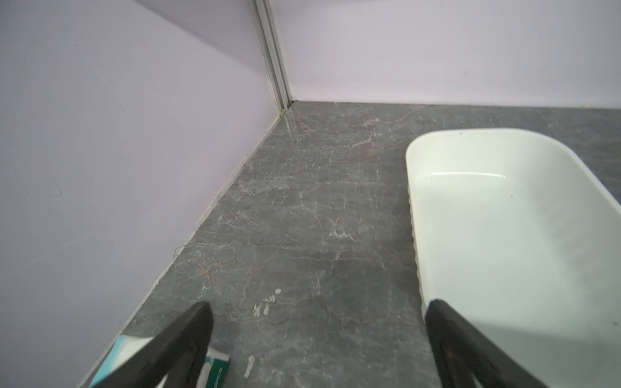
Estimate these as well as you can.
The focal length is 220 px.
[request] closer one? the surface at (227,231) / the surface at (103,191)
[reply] The surface at (103,191).
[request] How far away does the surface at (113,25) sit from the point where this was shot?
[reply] Roughly 246 mm.
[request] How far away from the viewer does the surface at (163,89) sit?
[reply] Roughly 304 mm.
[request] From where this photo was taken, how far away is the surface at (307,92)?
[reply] Roughly 552 mm.
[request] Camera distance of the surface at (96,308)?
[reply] Roughly 263 mm.
